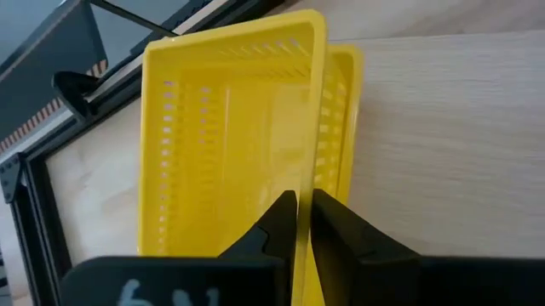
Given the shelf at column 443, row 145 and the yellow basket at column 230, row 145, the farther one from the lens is the yellow basket.
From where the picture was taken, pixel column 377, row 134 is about eighteen centimetres away.
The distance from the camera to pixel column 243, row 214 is nineteen centimetres.
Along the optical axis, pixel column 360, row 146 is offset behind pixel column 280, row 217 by eleven centimetres.
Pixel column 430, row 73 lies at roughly seventeen centimetres from the camera.
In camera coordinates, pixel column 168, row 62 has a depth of sixteen centimetres.
